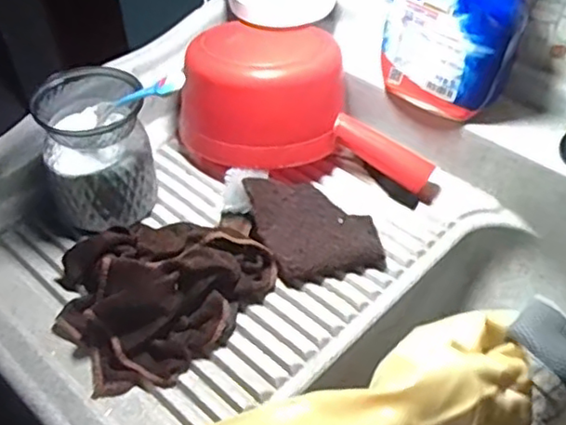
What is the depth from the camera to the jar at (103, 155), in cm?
61.1
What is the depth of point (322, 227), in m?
0.60
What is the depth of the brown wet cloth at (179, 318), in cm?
54.7
